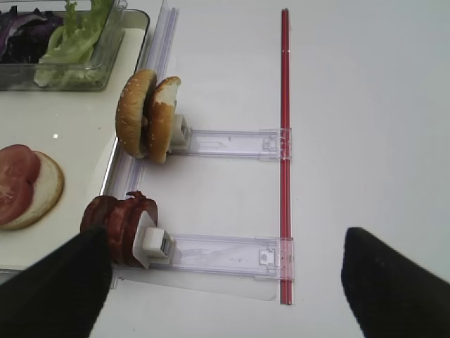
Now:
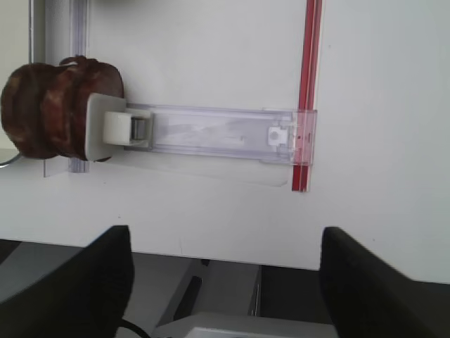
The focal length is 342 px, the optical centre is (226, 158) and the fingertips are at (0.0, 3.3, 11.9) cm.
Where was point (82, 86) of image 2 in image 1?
[138, 207]
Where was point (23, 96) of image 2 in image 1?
[98, 212]
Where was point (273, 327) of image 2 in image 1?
out of view
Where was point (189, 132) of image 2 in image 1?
[200, 254]
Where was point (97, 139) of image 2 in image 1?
[139, 244]
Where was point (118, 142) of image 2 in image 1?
[153, 248]
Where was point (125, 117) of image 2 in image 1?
[160, 230]
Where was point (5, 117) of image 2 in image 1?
[84, 222]
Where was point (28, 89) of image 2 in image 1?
[101, 208]
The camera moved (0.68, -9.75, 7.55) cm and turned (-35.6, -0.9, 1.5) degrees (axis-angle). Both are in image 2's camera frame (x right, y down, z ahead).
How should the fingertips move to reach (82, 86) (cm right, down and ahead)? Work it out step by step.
In image 1: (138, 207)
Lens distortion: small
Corrected for the turn = (138, 207) rotated by (35.6, 0.9, -1.5) degrees = (133, -17)
Disparity in y = -17 − 86 = -103 px
Pixels from centre = -17 − 158 = -175 px
Depth = (focal length × move down − pixels from centre × move ahead) ÷ disparity = (342 × (-9.75) − (-175) × 7.55) ÷ (-103) = (-3334.5 − (-1321.25)) ÷ (-103) = -2013.25 ÷ (-103) = 19.5 cm
Right of the camera ≈ -8.1 cm
Down from the camera ≈ -4.0 cm
Offset = (right, down, depth) − fingertips = (-8.1, -4.0, 19.5) − (0.0, 3.3, 11.9) = (-8.1, -7.3, 7.6) cm
If I closed now, would that point be between the fingertips? no
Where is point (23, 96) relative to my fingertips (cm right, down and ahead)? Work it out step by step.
In image 1: (98, 212)
Lens distortion: small
Corrected for the turn = (98, 212) rotated by (35.6, 0.9, -1.5) degrees = (90, -9)
Disparity in y = -9 − 96 = -105 px
Pixels from centre = -9 − 158 = -167 px
Depth = (focal length × move down − pixels from centre × move ahead) ÷ disparity = (342 × (-9.75) − (-167) × 7.55) ÷ (-105) = (-3334.5 − (-1260.85)) ÷ (-105) = -2073.65 ÷ (-105) = 19.7 cm
Right of the camera ≈ -11.5 cm
Down from the camera ≈ -3.5 cm
Offset = (right, down, depth) − fingertips = (-11.5, -3.5, 19.7) − (0.0, 3.3, 11.9) = (-11.5, -6.8, 7.8) cm
If I closed now, would that point be between the fingertips? no
